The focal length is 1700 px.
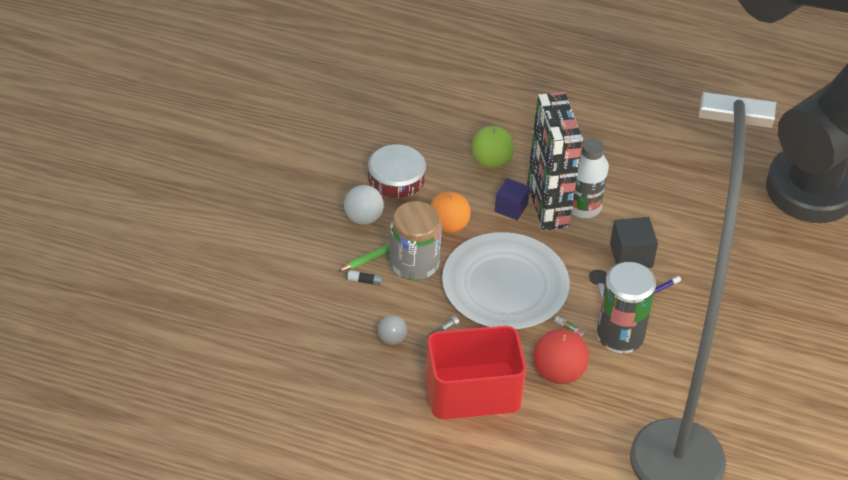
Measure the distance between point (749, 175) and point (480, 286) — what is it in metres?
0.473

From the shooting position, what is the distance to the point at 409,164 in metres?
2.493

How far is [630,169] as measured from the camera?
8.375ft

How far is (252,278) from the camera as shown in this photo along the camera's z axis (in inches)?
93.76

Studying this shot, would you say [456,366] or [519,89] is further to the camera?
[519,89]

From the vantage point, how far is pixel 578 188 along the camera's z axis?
8.016ft

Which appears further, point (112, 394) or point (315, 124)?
point (315, 124)

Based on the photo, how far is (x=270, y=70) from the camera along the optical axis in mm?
2667

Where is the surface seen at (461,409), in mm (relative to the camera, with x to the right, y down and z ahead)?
(49, 222, 2221)

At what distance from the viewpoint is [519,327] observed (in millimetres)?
2322

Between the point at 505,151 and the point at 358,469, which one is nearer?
the point at 358,469

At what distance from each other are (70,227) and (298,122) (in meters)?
0.388

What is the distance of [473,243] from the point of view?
7.949 ft

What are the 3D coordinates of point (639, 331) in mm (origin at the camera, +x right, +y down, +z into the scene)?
(290, 123, 2286)

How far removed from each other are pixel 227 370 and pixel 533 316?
0.425 metres

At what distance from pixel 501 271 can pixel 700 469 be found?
41.7 cm

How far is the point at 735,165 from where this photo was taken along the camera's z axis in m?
1.979
